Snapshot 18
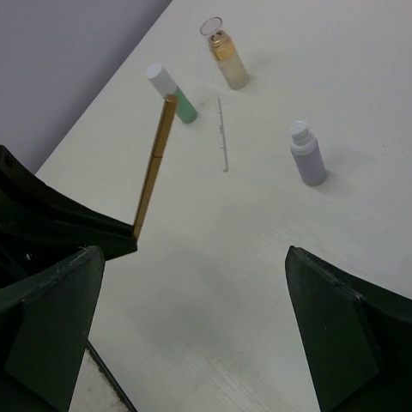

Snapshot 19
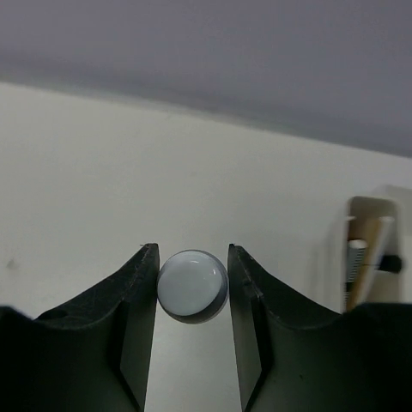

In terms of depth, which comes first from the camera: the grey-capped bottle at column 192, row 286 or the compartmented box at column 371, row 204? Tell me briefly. The grey-capped bottle, by the look of it.
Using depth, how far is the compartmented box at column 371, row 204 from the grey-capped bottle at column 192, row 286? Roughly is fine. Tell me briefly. Best guess: 0.23 metres.
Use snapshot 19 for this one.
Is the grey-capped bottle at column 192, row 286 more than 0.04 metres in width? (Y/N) N
